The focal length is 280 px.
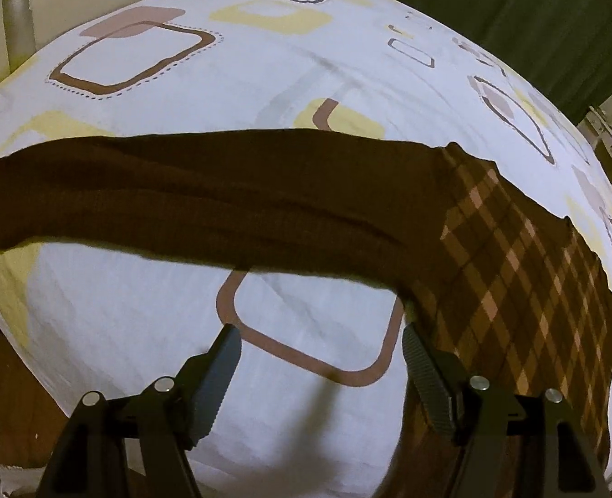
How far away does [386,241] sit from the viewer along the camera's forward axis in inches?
7.18

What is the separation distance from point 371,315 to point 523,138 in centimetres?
52.6

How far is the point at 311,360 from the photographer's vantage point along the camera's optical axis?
0.471ft

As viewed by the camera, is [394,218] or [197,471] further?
[394,218]

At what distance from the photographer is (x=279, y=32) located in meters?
0.346

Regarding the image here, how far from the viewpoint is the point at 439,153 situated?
0.248 m

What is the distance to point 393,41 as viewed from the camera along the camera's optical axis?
44.9 cm

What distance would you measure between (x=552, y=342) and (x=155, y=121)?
1.390 ft

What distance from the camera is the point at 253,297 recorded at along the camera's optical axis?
6.05 inches

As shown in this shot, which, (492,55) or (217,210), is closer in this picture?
(217,210)

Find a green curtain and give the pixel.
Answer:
[524,18]

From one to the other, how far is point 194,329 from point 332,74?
32.0 centimetres

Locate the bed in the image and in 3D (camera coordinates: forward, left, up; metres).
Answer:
(228,87), at (0.246, 0.082, 0.167)

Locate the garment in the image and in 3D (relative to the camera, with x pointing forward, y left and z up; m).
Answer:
[237,205], at (0.172, 0.043, 0.027)

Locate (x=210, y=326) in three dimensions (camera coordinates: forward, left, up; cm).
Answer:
(14.1, 5.2, -4.1)

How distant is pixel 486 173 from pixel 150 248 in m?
0.330

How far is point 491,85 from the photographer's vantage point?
20.44 inches

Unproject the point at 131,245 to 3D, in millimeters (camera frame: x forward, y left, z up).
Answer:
(149, 109, 3)

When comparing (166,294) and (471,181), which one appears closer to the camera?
(166,294)

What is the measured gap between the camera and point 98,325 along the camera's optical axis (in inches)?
4.89
